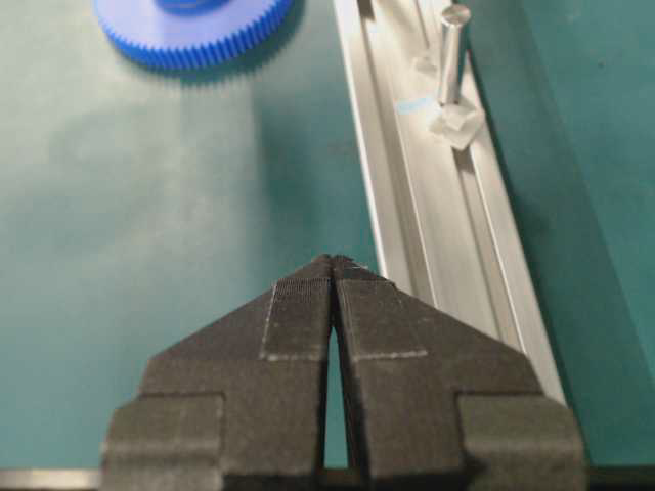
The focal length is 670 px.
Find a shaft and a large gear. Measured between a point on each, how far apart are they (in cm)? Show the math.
Shaft: at (450, 51), depth ≈ 27.5 cm
Large gear: at (189, 36), depth ≈ 36.0 cm
Difference across the image ≈ 12.9 cm
Depth difference = 36.0 - 27.5 = 8.5 cm
Straight-line distance = √(difference across the image² + depth difference²) = √(12.9² + 8.5²) = 15.4 cm
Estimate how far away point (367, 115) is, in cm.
32.2
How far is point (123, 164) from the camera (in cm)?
34.4
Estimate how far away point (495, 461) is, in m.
0.077
